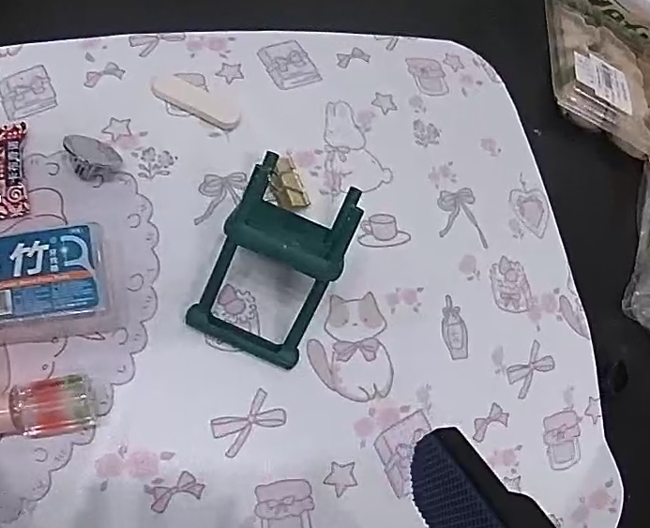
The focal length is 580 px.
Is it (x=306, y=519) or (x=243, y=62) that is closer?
(x=306, y=519)

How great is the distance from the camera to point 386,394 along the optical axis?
1.087 ft

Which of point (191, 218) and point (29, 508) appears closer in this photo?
point (29, 508)

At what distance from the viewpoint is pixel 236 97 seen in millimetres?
383

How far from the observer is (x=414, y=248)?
0.373 meters

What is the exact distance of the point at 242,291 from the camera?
0.331 meters

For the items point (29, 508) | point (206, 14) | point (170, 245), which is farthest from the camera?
point (206, 14)

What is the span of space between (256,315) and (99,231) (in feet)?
0.328

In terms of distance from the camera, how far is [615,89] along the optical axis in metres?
0.433

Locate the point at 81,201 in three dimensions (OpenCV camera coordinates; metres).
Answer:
(-0.146, -0.039, 0.326)

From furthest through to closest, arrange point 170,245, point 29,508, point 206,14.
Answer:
point 206,14
point 170,245
point 29,508

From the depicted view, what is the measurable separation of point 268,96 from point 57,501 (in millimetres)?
291

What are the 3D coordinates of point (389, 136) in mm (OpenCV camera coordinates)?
(48, -88, 403)

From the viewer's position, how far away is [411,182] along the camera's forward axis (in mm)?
392

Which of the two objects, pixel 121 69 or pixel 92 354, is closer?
pixel 92 354

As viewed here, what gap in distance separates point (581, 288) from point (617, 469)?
0.429ft

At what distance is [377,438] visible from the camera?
0.320 meters

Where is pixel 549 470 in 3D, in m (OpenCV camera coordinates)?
(0.152, 0.128, 0.341)

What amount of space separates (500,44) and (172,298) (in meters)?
0.366

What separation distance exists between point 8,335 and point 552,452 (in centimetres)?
33.9

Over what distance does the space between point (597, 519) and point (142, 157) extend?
38.6cm

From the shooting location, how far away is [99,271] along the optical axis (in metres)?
0.284

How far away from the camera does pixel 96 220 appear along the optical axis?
32.4 cm
